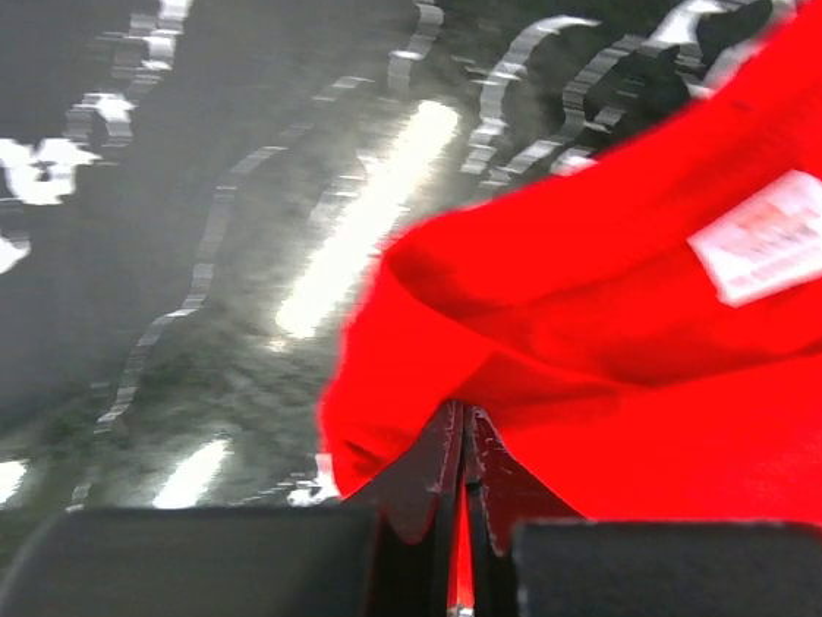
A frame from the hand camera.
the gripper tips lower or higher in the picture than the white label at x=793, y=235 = lower
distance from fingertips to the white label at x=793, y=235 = 8.7 centimetres
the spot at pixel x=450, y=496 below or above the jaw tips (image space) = below
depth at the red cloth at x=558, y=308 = 14.0 centimetres
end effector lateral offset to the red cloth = 2.3 centimetres to the right
